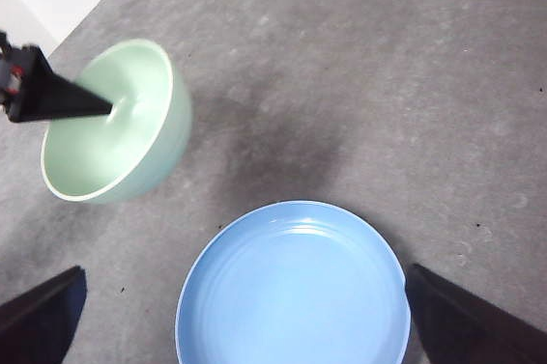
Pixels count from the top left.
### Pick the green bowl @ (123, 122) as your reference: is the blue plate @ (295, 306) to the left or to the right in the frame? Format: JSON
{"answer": "right"}

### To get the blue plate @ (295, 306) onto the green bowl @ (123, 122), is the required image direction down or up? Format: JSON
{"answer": "up"}

